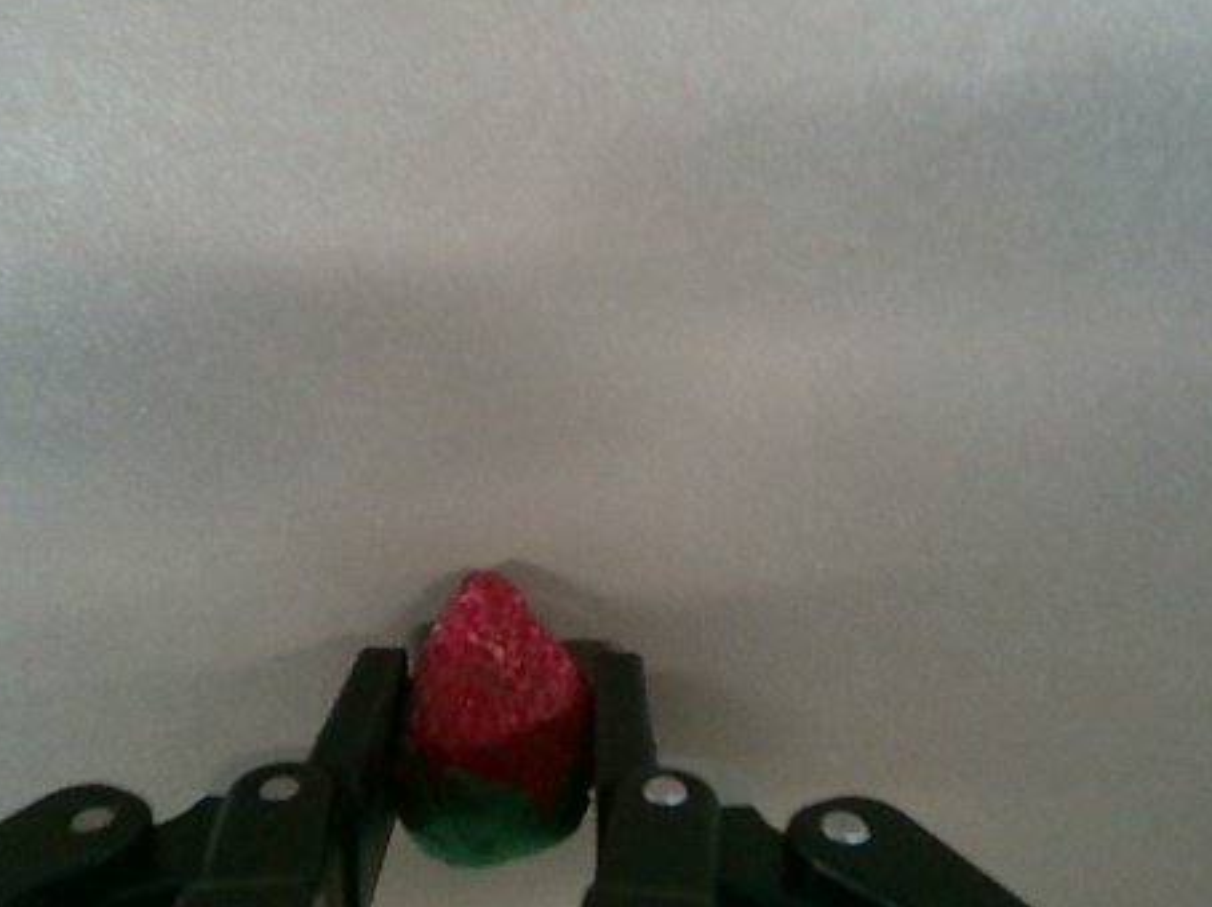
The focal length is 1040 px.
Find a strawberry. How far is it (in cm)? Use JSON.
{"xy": [497, 708], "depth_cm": 14.3}
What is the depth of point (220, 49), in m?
0.146
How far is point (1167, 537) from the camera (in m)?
0.153
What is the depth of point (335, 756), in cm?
12.9
